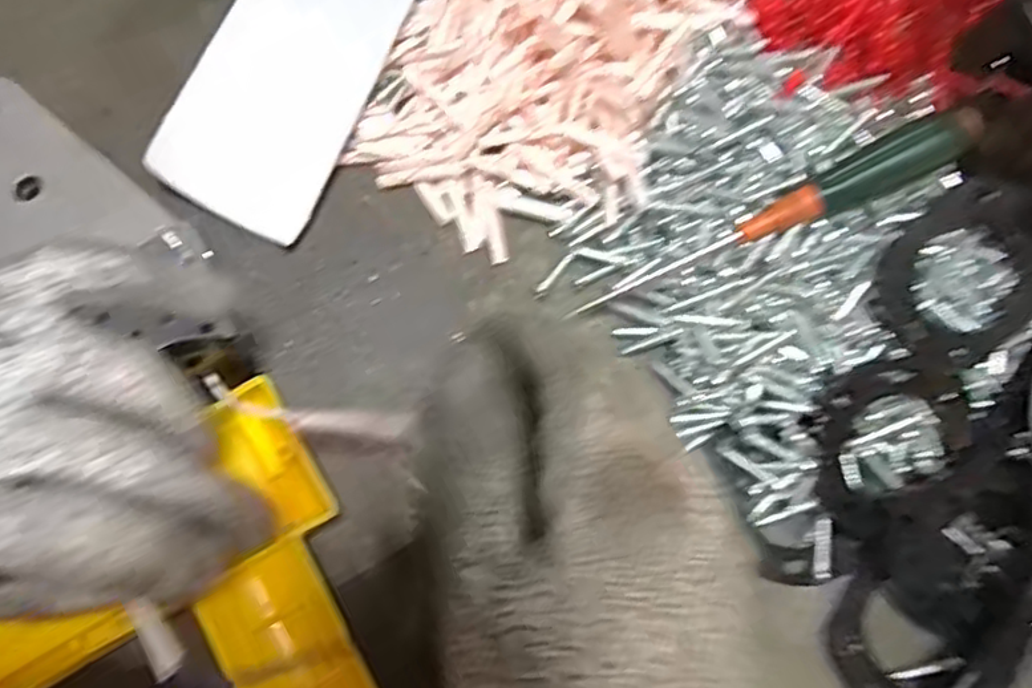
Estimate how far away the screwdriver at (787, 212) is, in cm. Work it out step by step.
Opposite edges: (578, 310), (979, 111)
True size parallel to the image plane ≈ 14.4 cm
Apparent size = √((979 - 578)² + (310 - 111)²) = 448 px
Focal length ≈ 800 px
Depth = focal length · true size / apparent size = 800 · 14.4 / 448 = 25.7 cm
